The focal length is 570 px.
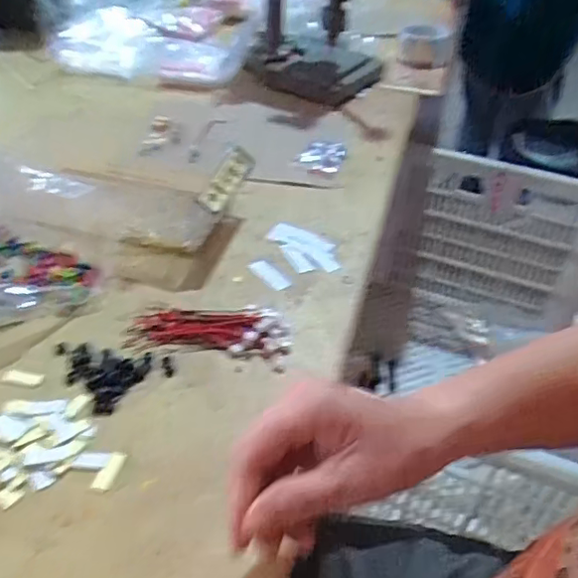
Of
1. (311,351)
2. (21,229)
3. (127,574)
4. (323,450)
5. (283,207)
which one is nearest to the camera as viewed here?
(323,450)

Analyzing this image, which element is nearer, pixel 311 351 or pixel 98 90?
pixel 311 351

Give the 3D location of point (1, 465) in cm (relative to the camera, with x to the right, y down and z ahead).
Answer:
(-19.0, 11.6, 37.6)

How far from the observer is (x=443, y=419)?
30.5 cm

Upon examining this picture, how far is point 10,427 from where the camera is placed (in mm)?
399

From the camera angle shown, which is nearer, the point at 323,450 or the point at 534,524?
the point at 323,450

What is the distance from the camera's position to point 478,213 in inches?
42.08

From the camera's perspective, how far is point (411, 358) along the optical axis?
1039mm

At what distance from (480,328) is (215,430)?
0.814m

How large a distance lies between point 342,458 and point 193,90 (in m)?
0.788

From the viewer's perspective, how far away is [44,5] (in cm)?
96.4

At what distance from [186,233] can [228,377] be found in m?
0.192

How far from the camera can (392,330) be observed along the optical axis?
3.794 feet

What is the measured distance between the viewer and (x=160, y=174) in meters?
0.674

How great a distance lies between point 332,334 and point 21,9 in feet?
2.791

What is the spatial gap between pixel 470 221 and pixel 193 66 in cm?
57.5

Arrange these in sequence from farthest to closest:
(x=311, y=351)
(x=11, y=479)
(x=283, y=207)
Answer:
(x=283, y=207)
(x=311, y=351)
(x=11, y=479)

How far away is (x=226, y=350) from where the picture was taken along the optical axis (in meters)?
0.471

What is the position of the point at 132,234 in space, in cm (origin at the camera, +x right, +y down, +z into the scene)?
(-15.7, -5.4, 57.0)

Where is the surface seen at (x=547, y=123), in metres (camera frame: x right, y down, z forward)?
(0.779, -0.498, 1.713)

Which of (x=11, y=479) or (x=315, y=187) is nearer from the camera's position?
(x=11, y=479)

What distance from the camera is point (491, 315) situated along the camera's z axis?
1.128 metres

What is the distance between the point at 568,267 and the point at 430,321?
268mm
